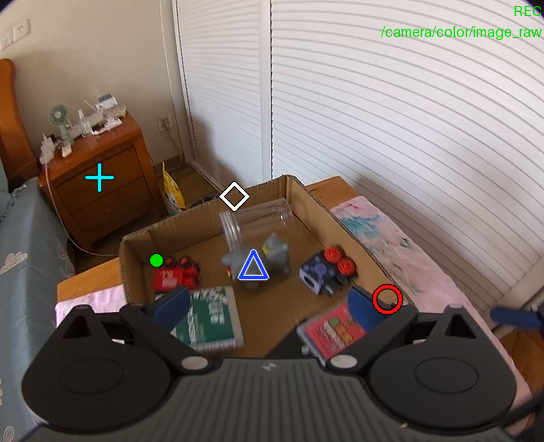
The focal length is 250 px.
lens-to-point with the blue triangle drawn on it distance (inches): 10.9
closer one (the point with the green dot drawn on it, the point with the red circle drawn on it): point with the red circle drawn on it
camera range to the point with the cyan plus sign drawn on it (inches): 32.5
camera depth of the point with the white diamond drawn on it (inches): 13.1
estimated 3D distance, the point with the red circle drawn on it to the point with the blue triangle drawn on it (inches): 5.9
